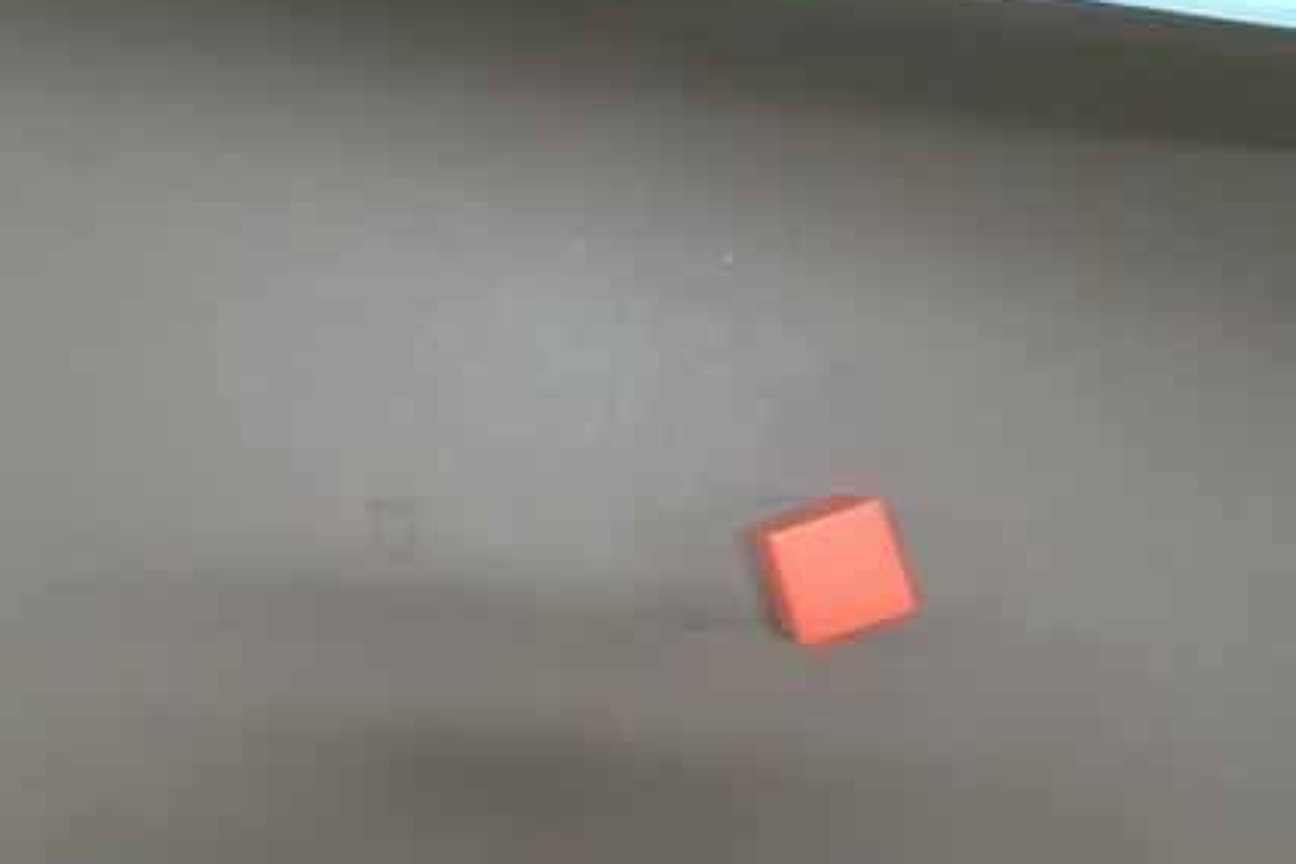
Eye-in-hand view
the orange cube seen at <831, 562> range from camera (m): 0.486
width across the orange cube seen at <831, 562> (m): 0.054
